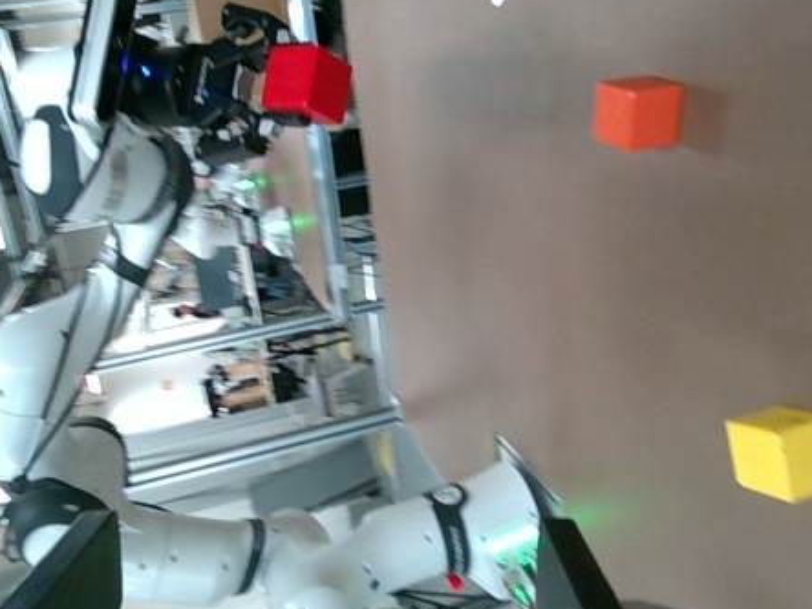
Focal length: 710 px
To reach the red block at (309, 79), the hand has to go left.
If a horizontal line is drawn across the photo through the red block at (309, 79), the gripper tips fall below it.
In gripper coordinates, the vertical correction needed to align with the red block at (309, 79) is 6.4 in up.
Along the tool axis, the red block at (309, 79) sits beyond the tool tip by 15.8 in.
